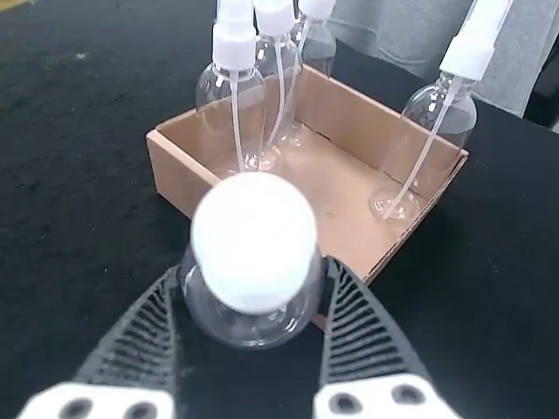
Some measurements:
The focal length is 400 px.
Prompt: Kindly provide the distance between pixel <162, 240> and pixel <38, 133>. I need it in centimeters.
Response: 13.0 cm

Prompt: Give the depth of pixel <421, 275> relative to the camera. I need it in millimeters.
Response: 250 mm

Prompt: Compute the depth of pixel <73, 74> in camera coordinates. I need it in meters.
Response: 0.333 m

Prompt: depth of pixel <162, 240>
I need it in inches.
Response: 9.6 in

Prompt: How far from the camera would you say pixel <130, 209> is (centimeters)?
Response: 25.6 cm

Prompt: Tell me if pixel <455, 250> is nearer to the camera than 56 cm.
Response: yes

